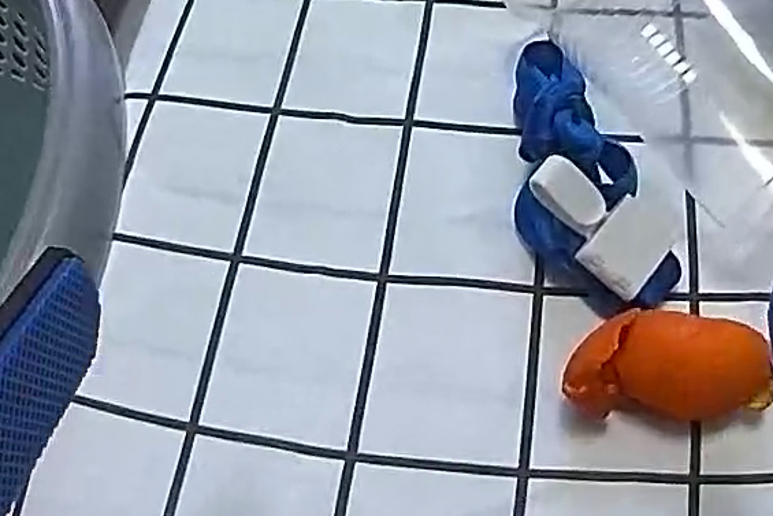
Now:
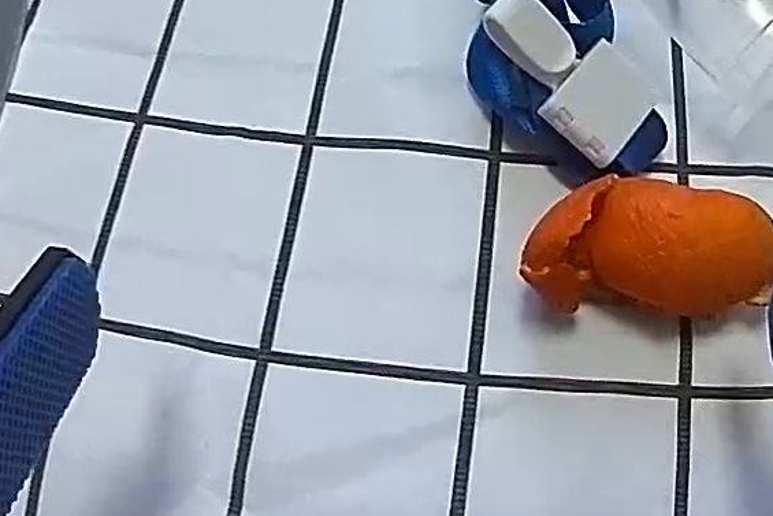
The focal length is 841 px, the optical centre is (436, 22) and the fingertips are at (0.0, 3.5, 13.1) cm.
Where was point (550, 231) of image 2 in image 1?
[586, 356]
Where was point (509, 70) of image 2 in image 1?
[551, 222]
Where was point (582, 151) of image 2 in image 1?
[611, 287]
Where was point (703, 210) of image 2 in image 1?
[711, 335]
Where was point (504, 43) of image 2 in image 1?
[546, 201]
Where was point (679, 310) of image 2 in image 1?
[690, 414]
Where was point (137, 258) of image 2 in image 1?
[239, 376]
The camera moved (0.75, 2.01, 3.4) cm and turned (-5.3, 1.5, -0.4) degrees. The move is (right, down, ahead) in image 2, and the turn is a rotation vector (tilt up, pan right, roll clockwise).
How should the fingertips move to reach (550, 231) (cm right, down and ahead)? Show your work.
In image 1: (586, 356)
Lens distortion: too large to triangulate
Depth by eye ≈ 13.8 cm
Right of the camera = (x - centre x) × depth / focal length = (550 - 436) × 13.8 / 841 = 1.9 cm
Down from the camera = (y - centre y) × depth / focal length = (231 - 22) × 13.8 / 841 = 3.4 cm
From the fingertips = (right, down, depth) - fingertips = (1.9, 3.4, 13.8) - (0.0, 3.5, 13.1) = (1.9, -0.1, 0.7) cm
Between the fingers? maybe
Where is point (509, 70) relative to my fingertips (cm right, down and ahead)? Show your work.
In image 1: (551, 222)
Lens distortion: too large to triangulate
Depth by eye ≈ 16.6 cm
Right of the camera = (x - centre x) × depth / focal length = (509 - 436) × 16.6 / 841 = 1.4 cm
Down from the camera = (y - centre y) × depth / focal length = (70 - 22) × 16.6 / 841 = 0.9 cm
From the fingertips = (right, down, depth) - fingertips = (1.4, 0.9, 16.6) - (0.0, 3.5, 13.1) = (1.4, -2.6, 3.5) cm
Between the fingers? no
